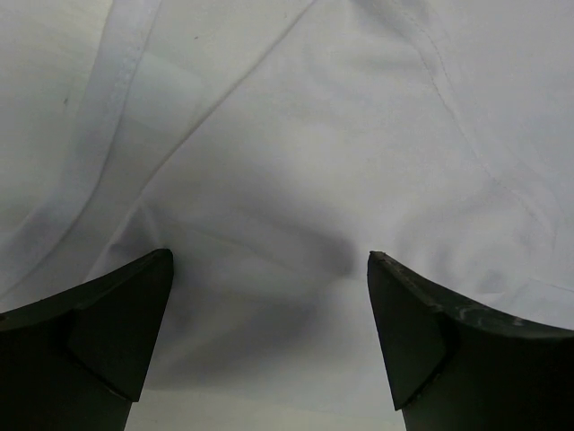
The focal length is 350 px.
[request] Is the spot at pixel (414, 411) nearer the camera than the spot at pixel (238, 247), or is it the reverse?
[reply] the spot at pixel (414, 411)
[request] distance from camera to the spot at pixel (92, 417)?
[reply] roughly 9.1 centimetres
[request] Report the depth value at the spot at pixel (544, 79).
[reply] roughly 17.3 centimetres
[request] Find the distance between the spot at pixel (215, 395) and the camera.
[reply] roughly 17.7 centimetres
[request] Between the spot at pixel (544, 79) and the spot at pixel (238, 247), what's the distance?
[reply] roughly 17.2 centimetres
[request] How far off is the spot at pixel (243, 386) from whoever took this picture?
[reply] roughly 18.0 centimetres
